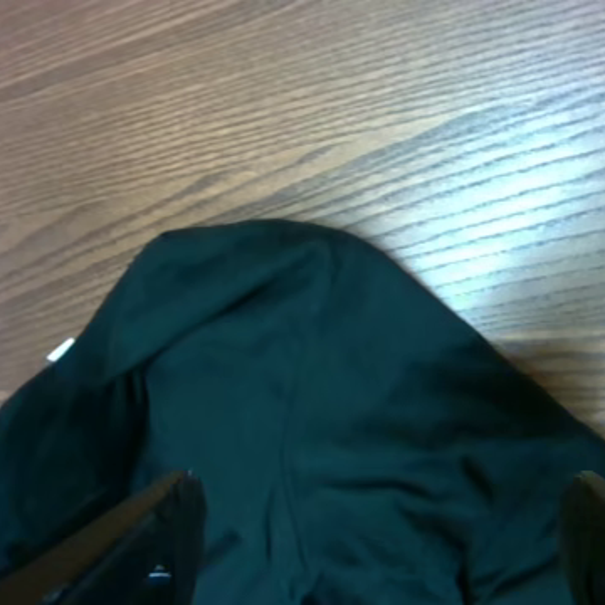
* **L/R of the black cloth at (271, 368) w.r.t. gripper:** left
* **end effector approach distance the black cloth at (271, 368):** 21.2 cm
